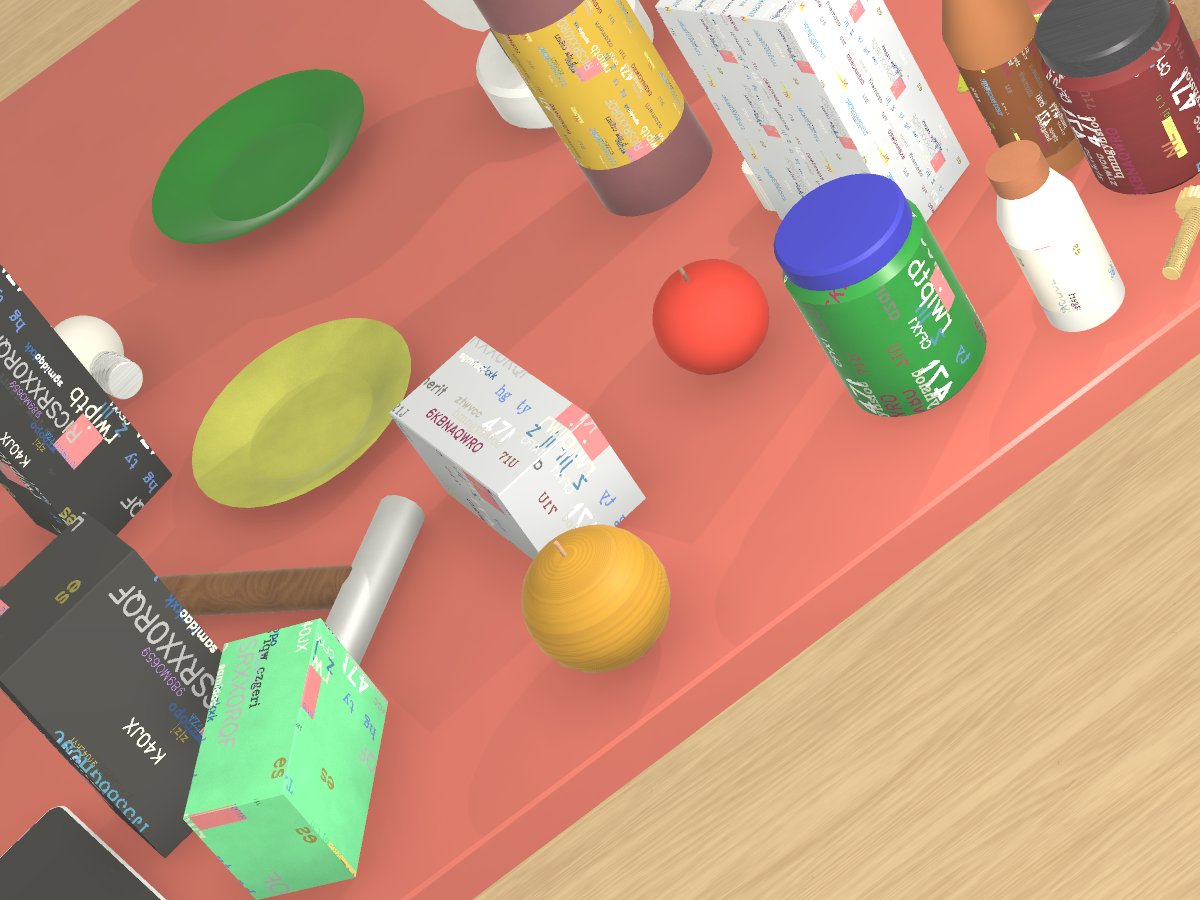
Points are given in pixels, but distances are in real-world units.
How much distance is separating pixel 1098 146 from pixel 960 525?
221 mm

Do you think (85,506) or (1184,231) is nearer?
(1184,231)

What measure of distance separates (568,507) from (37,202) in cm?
70.1

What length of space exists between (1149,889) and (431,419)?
787 mm

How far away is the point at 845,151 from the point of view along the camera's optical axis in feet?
5.777

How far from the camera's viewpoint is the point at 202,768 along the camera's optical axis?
165.5 cm

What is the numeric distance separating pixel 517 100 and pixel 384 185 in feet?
0.383

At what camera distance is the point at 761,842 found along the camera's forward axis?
2.498 m

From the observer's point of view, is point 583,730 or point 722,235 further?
point 722,235

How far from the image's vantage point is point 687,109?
192.3cm

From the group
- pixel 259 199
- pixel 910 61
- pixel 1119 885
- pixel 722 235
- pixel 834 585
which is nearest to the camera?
pixel 834 585

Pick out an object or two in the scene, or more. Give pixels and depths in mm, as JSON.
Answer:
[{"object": "plate", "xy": [301, 412], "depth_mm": 1951}, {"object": "jar", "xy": [879, 295], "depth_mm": 1637}]

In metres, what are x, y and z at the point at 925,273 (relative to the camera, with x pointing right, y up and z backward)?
(0.167, 0.091, -1.648)

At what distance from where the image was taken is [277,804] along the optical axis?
1.619 meters

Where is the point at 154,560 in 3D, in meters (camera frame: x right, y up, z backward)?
(-0.267, -0.066, -1.926)

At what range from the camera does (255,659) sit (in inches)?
66.72

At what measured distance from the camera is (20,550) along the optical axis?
1.997 metres

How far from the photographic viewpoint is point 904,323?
5.419 ft
